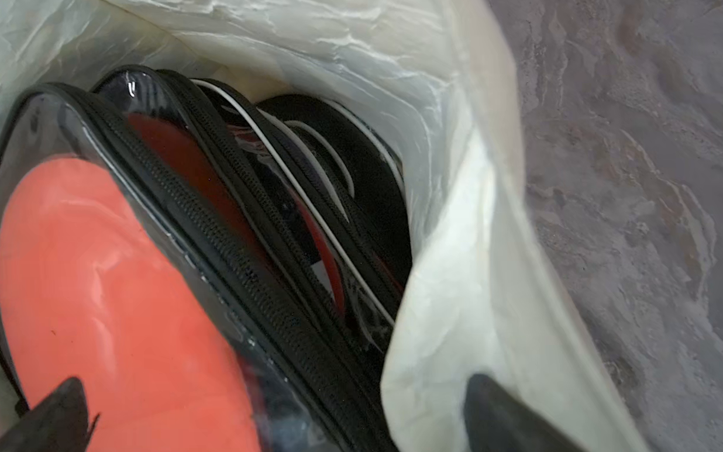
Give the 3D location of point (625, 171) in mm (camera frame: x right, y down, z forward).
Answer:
(207, -45, 367)

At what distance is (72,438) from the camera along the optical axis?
7.6 centimetres

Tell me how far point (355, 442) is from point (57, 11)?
19.7cm

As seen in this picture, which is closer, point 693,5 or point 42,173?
point 42,173

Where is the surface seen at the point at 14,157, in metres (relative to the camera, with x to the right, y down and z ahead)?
(-0.146, -0.026, 0.138)

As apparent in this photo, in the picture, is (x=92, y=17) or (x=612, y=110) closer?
(x=92, y=17)

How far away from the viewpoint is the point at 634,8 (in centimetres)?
39.3

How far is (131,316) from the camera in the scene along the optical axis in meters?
0.134

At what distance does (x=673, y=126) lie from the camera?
37.4 cm

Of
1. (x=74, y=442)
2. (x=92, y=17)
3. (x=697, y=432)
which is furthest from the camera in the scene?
(x=697, y=432)

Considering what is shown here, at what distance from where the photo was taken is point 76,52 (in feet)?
0.516

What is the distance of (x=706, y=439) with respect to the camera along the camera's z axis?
33.9 cm

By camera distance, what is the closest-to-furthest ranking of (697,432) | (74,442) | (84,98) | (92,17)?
(74,442), (84,98), (92,17), (697,432)

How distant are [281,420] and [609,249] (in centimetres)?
31.6

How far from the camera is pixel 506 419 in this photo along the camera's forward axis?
86mm

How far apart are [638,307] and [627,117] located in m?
0.144

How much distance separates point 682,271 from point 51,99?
423mm

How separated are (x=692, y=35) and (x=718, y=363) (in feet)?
0.813

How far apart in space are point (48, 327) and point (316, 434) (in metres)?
0.139

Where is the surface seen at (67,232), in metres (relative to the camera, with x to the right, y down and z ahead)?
(-0.115, 0.003, 0.135)

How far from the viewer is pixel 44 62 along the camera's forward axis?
15.1 cm

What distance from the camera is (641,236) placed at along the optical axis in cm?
35.9

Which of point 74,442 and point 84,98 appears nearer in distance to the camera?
point 74,442
